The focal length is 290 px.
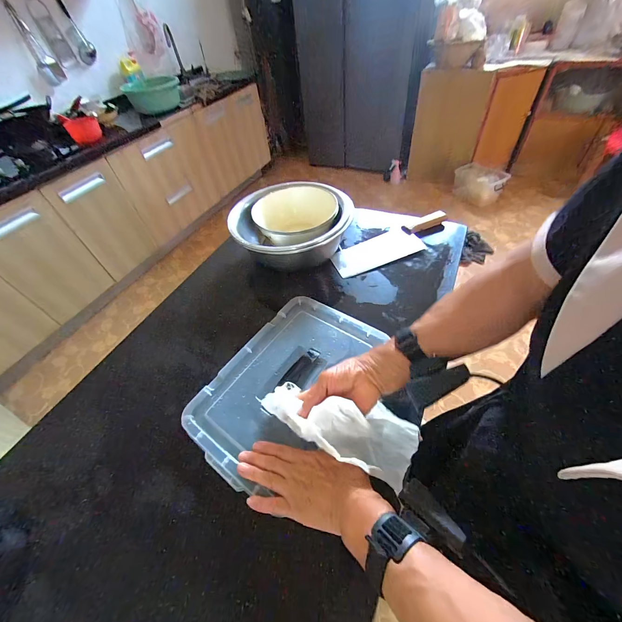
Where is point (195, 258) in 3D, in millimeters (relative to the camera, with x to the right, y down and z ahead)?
(-845, -381, 2085)

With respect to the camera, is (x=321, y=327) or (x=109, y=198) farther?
(x=109, y=198)

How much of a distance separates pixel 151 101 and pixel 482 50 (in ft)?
6.738

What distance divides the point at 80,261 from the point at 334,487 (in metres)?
1.800

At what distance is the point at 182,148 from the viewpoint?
5.879ft

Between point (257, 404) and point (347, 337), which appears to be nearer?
point (257, 404)

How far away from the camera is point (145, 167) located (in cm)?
167.2

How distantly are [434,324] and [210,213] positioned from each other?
201.3 cm

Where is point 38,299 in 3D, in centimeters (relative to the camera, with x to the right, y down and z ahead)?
(-138.1, -6.0, 144.9)

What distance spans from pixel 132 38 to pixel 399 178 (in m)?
2.045

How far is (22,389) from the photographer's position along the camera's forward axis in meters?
1.387

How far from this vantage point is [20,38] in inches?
52.84

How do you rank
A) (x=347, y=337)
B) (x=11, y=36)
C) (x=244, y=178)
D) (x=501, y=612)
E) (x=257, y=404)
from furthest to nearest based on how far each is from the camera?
(x=244, y=178) > (x=11, y=36) > (x=347, y=337) > (x=257, y=404) > (x=501, y=612)

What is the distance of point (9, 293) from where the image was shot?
4.469ft

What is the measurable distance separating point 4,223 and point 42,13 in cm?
100.5

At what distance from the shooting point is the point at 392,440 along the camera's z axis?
38.6 centimetres

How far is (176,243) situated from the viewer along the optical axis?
2.000 m

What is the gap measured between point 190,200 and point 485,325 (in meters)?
2.132

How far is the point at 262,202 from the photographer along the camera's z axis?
71.3 centimetres

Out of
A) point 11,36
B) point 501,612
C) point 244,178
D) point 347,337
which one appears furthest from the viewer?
point 244,178

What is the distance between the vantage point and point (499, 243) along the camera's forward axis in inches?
69.74

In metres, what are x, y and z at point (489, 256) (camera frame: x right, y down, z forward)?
(1.062, -0.325, 1.700)

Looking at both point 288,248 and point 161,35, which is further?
point 161,35
